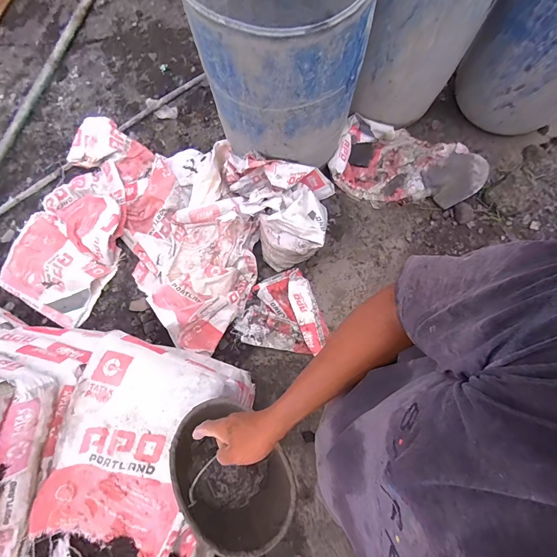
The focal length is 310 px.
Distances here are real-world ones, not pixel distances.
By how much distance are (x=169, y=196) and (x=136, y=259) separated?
31.3 cm

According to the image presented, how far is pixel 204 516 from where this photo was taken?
658mm

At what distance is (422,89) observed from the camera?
1202mm

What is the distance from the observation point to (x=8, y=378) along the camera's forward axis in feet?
2.253

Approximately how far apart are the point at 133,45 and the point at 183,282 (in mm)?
1229

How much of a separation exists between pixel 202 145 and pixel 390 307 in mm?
1383

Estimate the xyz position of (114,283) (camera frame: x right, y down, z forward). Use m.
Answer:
(-0.715, 0.021, 1.366)

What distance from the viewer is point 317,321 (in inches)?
51.01

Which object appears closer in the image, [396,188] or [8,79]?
[396,188]

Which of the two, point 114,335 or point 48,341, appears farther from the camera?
point 48,341

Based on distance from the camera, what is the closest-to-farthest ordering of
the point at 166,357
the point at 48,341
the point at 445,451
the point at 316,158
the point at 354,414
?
the point at 445,451
the point at 354,414
the point at 166,357
the point at 48,341
the point at 316,158

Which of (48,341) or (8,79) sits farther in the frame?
(8,79)

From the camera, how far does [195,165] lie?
1.309 m

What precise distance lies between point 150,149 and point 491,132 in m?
1.501

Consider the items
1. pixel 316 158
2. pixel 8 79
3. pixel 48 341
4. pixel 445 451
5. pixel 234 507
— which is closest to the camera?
pixel 445 451

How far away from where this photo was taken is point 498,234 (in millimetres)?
1277

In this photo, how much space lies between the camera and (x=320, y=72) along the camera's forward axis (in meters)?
0.824

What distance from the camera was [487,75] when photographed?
113.3cm

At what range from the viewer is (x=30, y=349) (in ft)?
2.788

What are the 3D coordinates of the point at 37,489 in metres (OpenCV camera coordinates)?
(-0.579, 0.507, 0.749)

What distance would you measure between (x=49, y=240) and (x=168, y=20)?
1217 millimetres

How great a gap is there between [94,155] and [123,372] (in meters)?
1.136

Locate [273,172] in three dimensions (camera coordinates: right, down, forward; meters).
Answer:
(-0.018, -0.395, 1.167)
